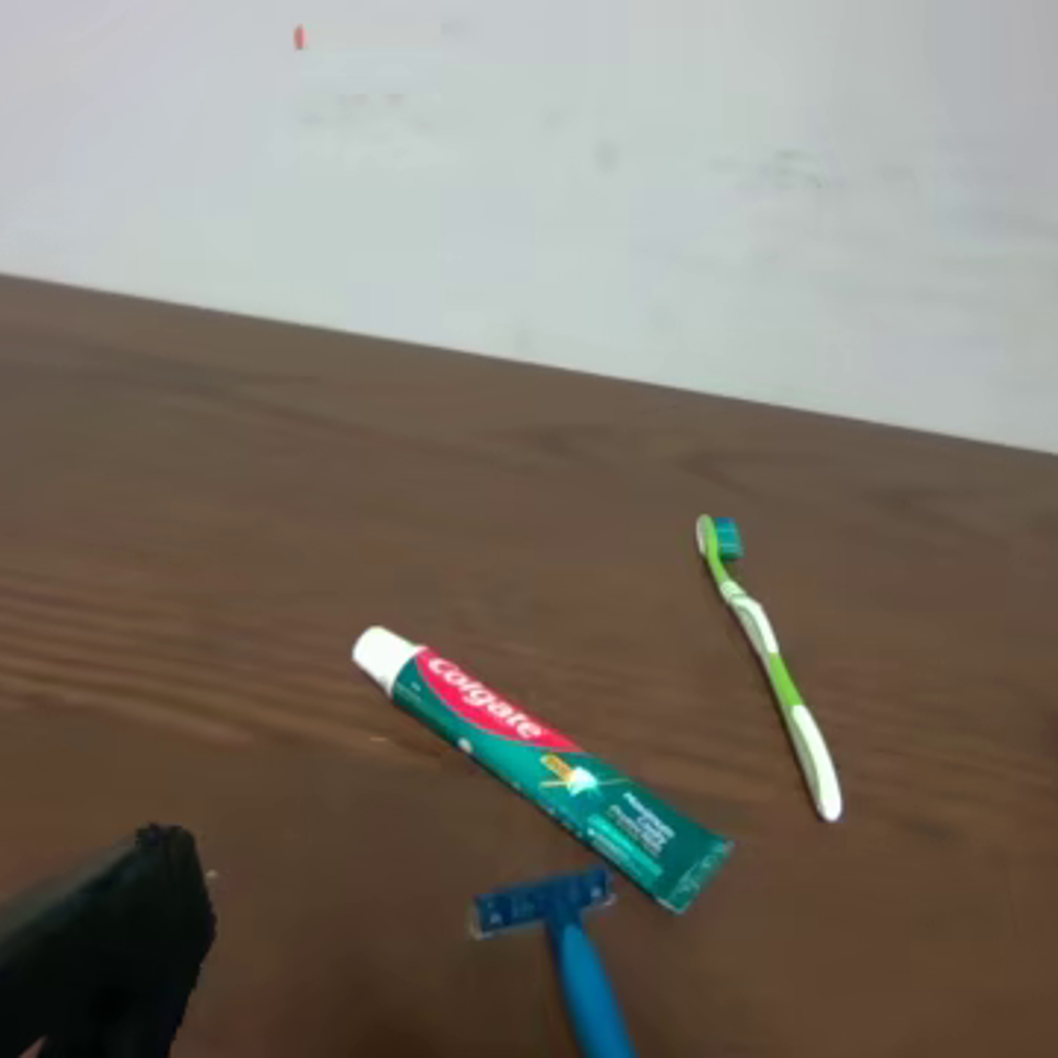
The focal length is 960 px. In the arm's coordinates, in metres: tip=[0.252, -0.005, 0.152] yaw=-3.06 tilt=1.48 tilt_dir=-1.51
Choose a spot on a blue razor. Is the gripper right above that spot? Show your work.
Blue razor: pixel (548, 900)
Spot straight below the gripper: below the image
Offset right in the image ≈ 0.006 m
Offset up in the image ≈ 0.119 m
Image right, in the arm's axes = (cos(yaw), sin(yaw)) = (cos(-3.06), sin(-3.06)) = (-0.997, -0.082)
Image up, in the arm's axes = (-sin(yaw), cos(yaw)) = (0.082, -0.997)
Move = offset right × image right + offset up × image up = 0.006 × (-0.997, -0.082) + 0.119 × (0.082, -0.997) = (0.004, -0.119) m
New position = tip + move = (0.252, -0.005) + (0.004, -0.119) = (0.256, -0.124) m
Distance to move = √(0.004² + (-0.119)²) = 0.119 m
Lined up (within 0.02 m)? 0.119 ≥ 0.02, so no
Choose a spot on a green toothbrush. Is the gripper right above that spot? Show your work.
Green toothbrush: pixel (718, 533)
Spot straight below the gripper: below the image
Offset right in the image ≈ 0.068 m
Offset up in the image ≈ 0.323 m
Image right, in the arm's axes = (cos(yaw), sin(yaw)) = (cos(-3.06), sin(-3.06)) = (-0.997, -0.082)
Image up, in the arm's axes = (-sin(yaw), cos(yaw)) = (0.082, -0.997)
Move = offset right × image right + offset up × image up = 0.068 × (-0.997, -0.082) + 0.323 × (0.082, -0.997) = (-0.041, -0.328) m
New position = tip + move = (0.252, -0.005) + (-0.041, -0.328) = (0.211, -0.333) m
Distance to move = √((-0.041)² + (-0.328)²) = 0.331 m
Lined up (within 0.02 m)? 0.331 ≥ 0.02, so no
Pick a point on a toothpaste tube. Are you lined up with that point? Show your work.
Toothpaste tube: pixel (665, 850)
Spot straight below the gripper: below the image
Offset right in the image ≈ 0.039 m
Offset up in the image ≈ 0.134 m
Image right, in the arm's axes = (cos(yaw), sin(yaw)) = (cos(-3.06), sin(-3.06)) = (-0.997, -0.082)
Image up, in the arm's axes = (-sin(yaw), cos(yaw)) = (0.082, -0.997)
Move = offset right × image right + offset up × image up = 0.039 × (-0.997, -0.082) + 0.134 × (0.082, -0.997) = (-0.028, -0.137) m
New position = tip + move = (0.252, -0.005) + (-0.028, -0.137) = (0.224, -0.142) m
Distance to move = √((-0.028)² + (-0.137)²) = 0.140 m
Lined up (within 0.02 m)? 0.140 ≥ 0.02, so no
